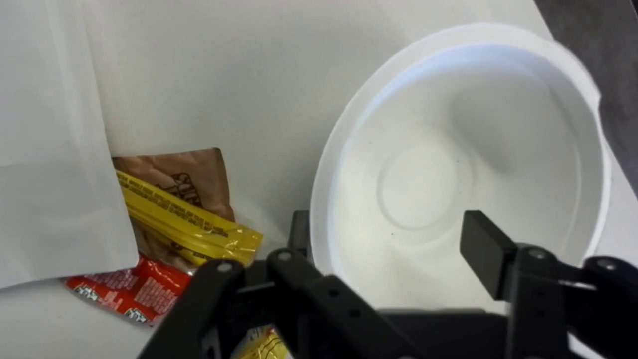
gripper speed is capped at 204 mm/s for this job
**Question:** Tell which is farther away: the yellow packet @ 189,218 or the spot at pixel 266,338.
**Answer:** The spot at pixel 266,338

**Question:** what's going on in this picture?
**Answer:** a black gripper is positioned at a round white container on a pale surface, with some colorful packets and a white sheet-like item off to the left.

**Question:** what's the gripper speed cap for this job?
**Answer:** the gripper speed is capped at 204 mm/s.

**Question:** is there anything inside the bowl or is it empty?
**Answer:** it's empty

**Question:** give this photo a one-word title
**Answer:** tabletop

**Question:** Depth estimate for the brown packet @ 209,172, please. (in m)
**Answer:** About 0.165 m

**Question:** Is it the white bowl @ 419,184 or the spot at pixel 312,47 that's closer to the camera?
**Answer:** The spot at pixel 312,47

